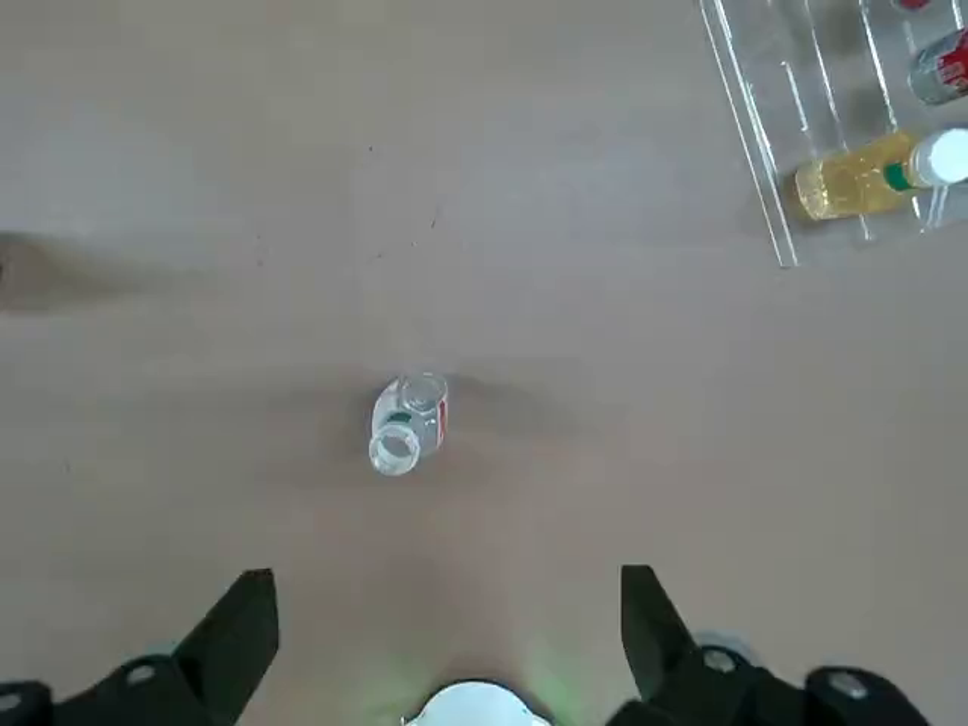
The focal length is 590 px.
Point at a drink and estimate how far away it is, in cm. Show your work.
Position in the image: (871, 180)
Edge pixels: (873, 143), (895, 206)
Apparent size = √((895 − 873)² + (206 − 143)²) = 67 px
Actual size ≈ 5.7 cm
Distance from the camera = focal length × actual size / apparent size = 590 × 5.7 / 67 = 50.2 cm
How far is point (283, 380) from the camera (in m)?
0.668
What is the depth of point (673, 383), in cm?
65.6
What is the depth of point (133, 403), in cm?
67.7
